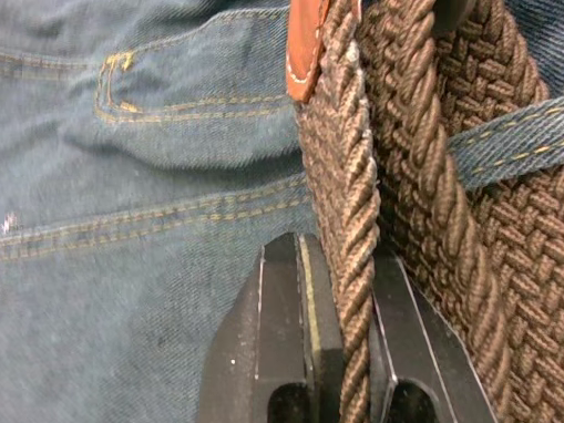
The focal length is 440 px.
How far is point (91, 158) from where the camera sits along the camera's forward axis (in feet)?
0.552

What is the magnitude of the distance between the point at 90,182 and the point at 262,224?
7.6cm

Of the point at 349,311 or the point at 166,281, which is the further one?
the point at 166,281

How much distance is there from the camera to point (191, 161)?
14.2cm

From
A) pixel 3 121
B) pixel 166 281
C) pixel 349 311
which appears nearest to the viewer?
pixel 349 311

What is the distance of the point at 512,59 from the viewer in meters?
0.086

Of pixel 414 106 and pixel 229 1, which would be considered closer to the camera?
pixel 414 106

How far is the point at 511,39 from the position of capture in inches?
3.38

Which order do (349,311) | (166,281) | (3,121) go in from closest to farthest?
(349,311), (166,281), (3,121)

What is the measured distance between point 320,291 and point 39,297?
128 mm

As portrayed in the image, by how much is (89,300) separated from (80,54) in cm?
11.3

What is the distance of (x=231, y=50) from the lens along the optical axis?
0.496ft

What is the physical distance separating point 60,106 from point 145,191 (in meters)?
0.073

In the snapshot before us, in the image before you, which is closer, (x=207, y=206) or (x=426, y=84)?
(x=426, y=84)

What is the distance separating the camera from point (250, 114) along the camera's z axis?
138 millimetres

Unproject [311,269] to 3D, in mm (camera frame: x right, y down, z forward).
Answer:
(5, 10, 72)

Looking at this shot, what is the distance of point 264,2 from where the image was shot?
0.152 meters

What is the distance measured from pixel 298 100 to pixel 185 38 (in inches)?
3.90

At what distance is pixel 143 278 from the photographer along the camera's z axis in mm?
138

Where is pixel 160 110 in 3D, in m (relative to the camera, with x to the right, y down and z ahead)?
(-0.043, -0.036, 0.157)

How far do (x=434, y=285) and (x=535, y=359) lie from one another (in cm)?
2.1

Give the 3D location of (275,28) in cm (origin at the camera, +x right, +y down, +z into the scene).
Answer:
(-0.2, -6.0, 14.5)

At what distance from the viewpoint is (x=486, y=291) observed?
2.77 inches
